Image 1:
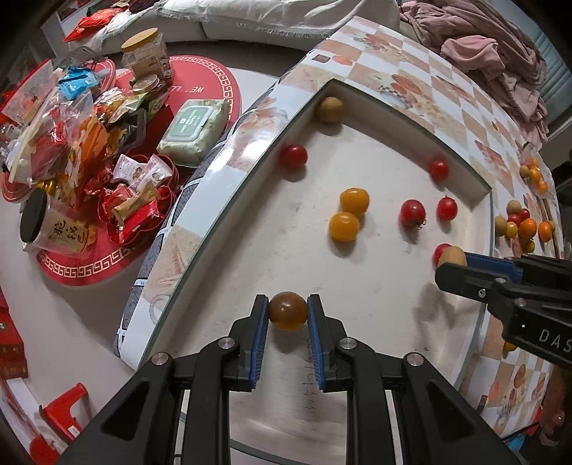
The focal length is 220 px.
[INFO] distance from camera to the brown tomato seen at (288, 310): 11.1 cm.
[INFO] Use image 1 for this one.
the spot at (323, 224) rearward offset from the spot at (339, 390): 9.3 cm.
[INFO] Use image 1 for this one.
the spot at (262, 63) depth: 92.8 cm.
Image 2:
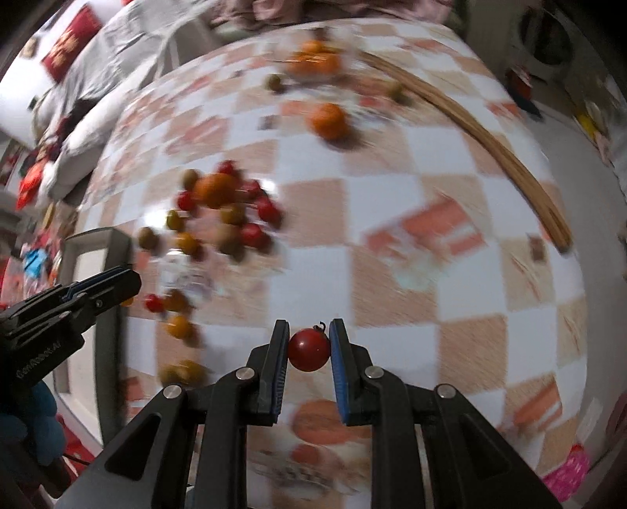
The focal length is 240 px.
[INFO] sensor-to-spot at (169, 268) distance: 22.3 cm.
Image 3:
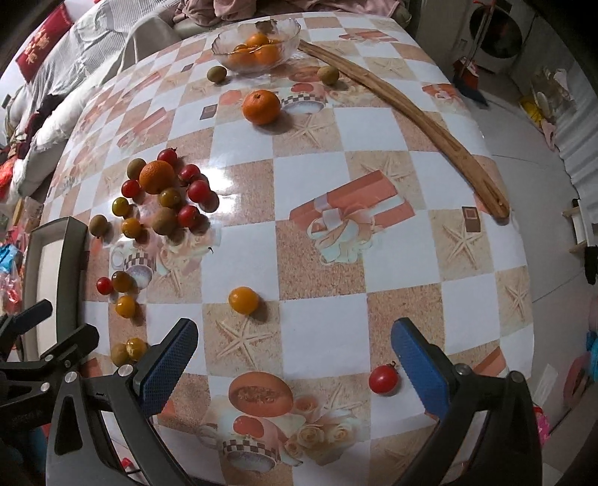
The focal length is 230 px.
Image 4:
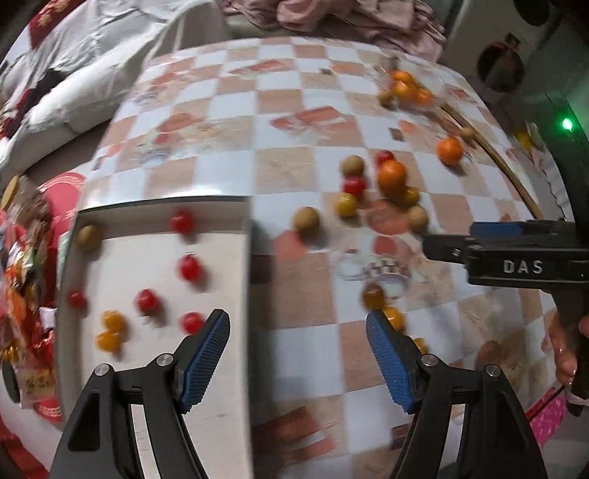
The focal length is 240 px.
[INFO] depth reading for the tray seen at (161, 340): 16.6 cm.
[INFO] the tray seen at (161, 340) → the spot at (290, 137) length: 25.1 cm.
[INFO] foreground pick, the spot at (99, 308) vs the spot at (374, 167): The spot at (99, 308).
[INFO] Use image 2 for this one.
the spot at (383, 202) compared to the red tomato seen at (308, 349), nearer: The red tomato seen at (308, 349).
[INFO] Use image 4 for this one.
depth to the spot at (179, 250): 20.1 cm.
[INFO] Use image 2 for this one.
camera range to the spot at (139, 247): 22.2 cm.
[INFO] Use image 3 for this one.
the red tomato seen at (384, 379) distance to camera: 13.6 cm.
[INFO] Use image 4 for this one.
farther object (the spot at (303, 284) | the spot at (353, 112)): The spot at (353, 112).
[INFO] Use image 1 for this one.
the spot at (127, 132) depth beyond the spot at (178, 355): 17.8 cm.
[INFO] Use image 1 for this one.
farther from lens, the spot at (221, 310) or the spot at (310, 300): The spot at (221, 310).
